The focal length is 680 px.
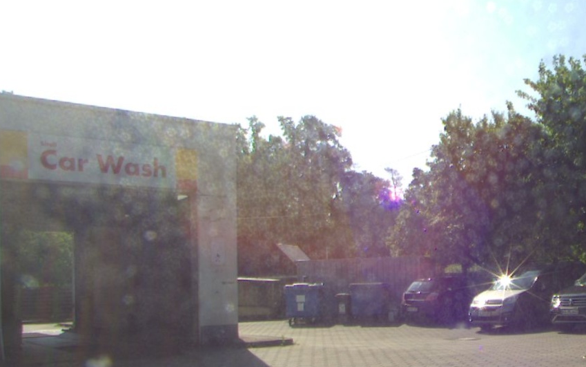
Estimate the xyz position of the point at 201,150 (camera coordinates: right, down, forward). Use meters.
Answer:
(-1.82, -0.64, 15.06)

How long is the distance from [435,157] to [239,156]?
11.2 metres

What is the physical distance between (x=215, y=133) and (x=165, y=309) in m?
3.93

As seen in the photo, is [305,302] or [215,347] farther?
[305,302]

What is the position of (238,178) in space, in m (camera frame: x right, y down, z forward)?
(-1.11, -0.08, 15.37)

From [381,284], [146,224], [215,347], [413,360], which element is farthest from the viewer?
[381,284]

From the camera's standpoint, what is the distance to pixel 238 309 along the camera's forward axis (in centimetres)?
1497

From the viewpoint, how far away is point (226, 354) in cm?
1233

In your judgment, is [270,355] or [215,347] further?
[215,347]

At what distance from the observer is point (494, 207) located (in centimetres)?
2359

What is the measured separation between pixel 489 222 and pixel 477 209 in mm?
837

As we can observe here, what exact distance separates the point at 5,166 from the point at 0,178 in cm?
23

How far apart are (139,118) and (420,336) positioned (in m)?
8.76

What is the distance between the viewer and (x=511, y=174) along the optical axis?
24.6 meters

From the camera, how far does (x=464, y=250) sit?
22958 mm

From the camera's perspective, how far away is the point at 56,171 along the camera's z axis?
13.7 m

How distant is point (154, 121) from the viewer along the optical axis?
1465cm

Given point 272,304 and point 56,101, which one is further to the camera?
point 272,304

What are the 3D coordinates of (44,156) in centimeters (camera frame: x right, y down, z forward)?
(-434, -41, 1361)

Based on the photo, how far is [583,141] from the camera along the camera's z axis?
839 inches

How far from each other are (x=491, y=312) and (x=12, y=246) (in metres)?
11.0

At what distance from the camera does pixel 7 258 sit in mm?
14448

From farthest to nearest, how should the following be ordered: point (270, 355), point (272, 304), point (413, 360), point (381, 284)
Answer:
point (272, 304) > point (381, 284) > point (270, 355) > point (413, 360)
